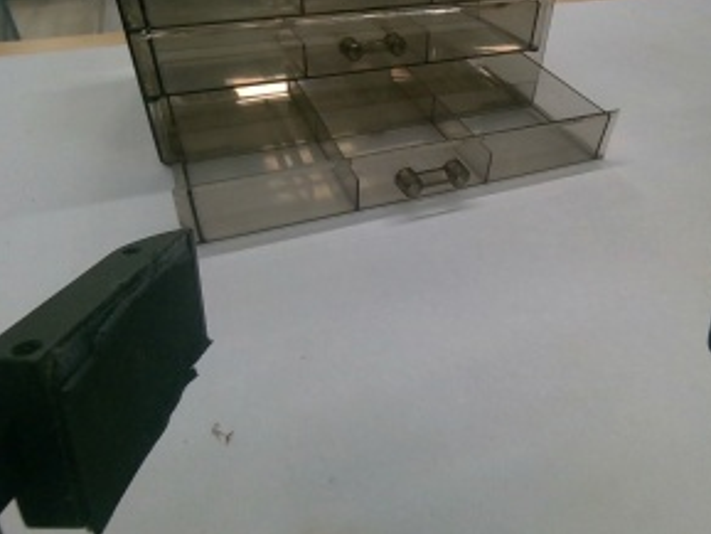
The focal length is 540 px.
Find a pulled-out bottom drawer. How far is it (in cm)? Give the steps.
Pixel: (311, 148)
Edges: (178, 171), (597, 108)
Apparent span = √((597 − 178)² + (171 − 108)²) = 424 px
Actual span ≈ 23.1 cm
Depth = focal length × actual span ÷ apparent span = 540 × 23.1 ÷ 424 = 29.4 cm
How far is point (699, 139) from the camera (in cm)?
33.9
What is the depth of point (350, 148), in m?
0.31
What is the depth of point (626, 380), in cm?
19.0
